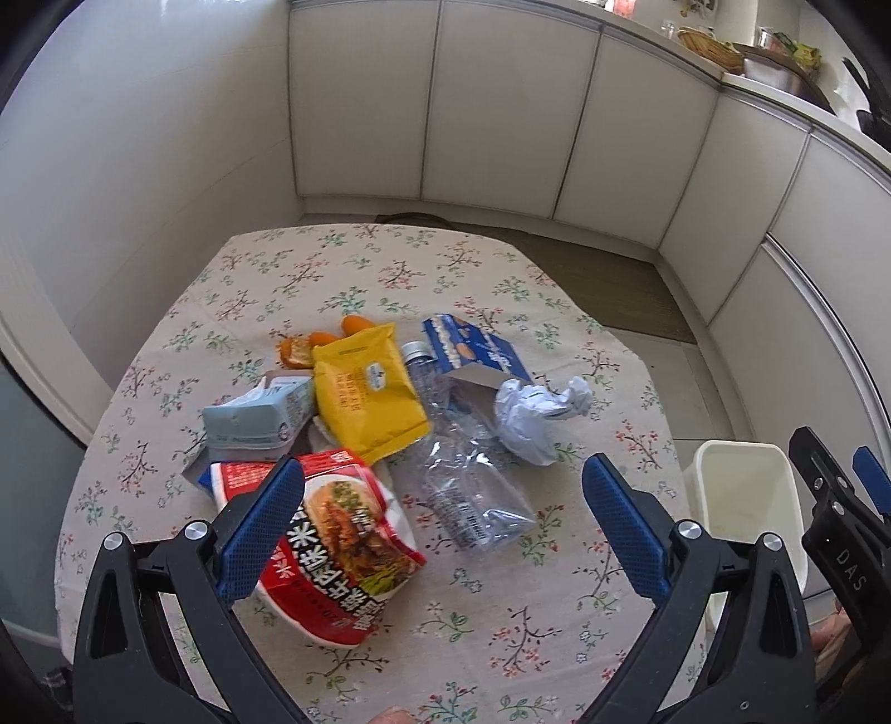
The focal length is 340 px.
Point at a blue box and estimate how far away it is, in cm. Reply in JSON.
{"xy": [471, 353], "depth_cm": 26.4}
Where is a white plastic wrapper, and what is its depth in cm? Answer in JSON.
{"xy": [524, 411], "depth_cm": 22.8}
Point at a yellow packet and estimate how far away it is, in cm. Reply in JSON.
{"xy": [366, 398], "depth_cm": 24.8}
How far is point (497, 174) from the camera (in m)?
0.859
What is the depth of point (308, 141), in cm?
78.2
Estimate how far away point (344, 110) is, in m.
0.713
